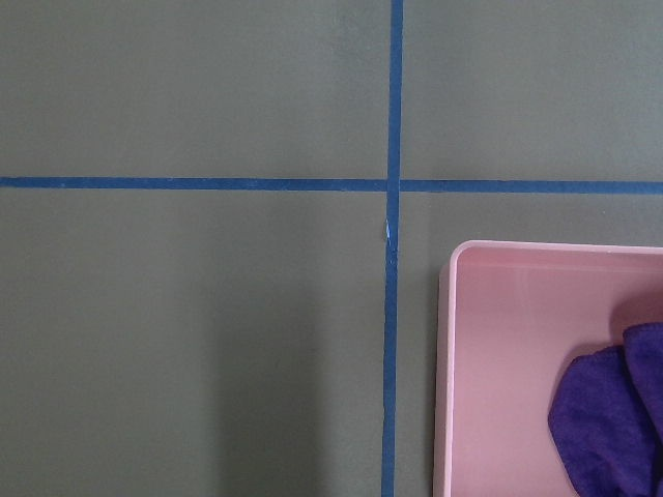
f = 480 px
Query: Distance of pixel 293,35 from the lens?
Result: Approximately 413 millimeters
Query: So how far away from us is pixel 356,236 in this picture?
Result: Approximately 400 millimeters
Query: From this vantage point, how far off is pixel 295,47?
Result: Approximately 412 millimeters
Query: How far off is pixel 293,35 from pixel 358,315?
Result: Approximately 246 millimeters
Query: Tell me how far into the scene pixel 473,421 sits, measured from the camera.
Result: Approximately 381 millimeters
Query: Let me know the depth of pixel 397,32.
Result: Approximately 406 millimeters
